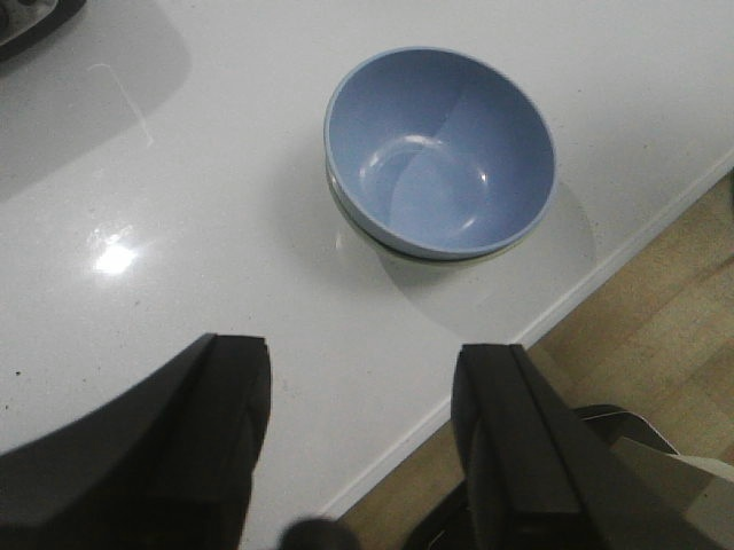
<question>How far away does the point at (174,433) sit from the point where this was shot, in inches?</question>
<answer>3.4 inches</answer>
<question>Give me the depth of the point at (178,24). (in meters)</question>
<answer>0.437 meters</answer>
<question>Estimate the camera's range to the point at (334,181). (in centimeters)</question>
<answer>29.5 centimeters</answer>
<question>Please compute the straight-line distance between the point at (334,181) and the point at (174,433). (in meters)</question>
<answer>0.218 meters</answer>
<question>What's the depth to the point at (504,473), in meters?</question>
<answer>0.079 meters</answer>
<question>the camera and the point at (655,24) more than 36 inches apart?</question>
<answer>No</answer>
